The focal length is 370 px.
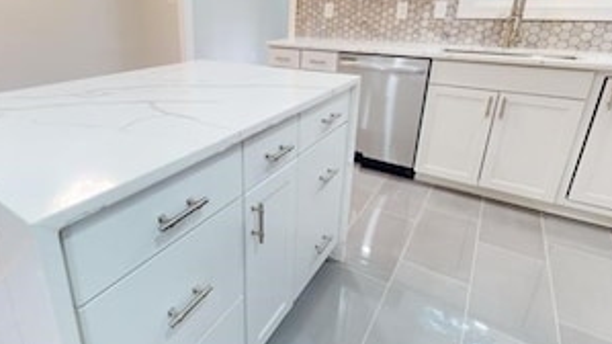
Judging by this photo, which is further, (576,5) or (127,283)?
(576,5)

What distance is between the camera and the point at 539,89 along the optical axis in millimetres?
2132

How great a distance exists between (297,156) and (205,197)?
18.1 inches

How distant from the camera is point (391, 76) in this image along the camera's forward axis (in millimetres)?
2419

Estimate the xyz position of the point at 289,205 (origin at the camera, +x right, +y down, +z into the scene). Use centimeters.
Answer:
(-8, 9, 125)

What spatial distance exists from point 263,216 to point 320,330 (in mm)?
639

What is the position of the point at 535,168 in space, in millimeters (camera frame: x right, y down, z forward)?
(1198, -65, 2305)

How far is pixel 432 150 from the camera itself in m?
2.49

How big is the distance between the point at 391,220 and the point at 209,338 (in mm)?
1412

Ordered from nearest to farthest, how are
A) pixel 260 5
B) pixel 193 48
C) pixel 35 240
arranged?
pixel 35 240, pixel 193 48, pixel 260 5

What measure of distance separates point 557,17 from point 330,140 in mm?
1865

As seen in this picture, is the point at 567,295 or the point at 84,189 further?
the point at 567,295

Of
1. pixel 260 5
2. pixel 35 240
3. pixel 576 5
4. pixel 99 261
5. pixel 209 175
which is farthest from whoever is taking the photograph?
pixel 260 5

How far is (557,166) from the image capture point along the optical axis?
2255 millimetres

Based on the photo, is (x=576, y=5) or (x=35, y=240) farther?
(x=576, y=5)

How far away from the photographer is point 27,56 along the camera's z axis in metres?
2.96

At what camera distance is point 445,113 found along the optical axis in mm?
2387

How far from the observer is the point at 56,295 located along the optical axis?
0.53 metres

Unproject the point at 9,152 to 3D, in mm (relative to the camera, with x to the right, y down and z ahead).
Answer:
(-612, -43, 658)

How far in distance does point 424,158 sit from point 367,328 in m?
1.31

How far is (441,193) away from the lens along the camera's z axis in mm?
2540

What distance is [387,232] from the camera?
2.10m

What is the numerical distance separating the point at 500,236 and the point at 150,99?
1.90 m
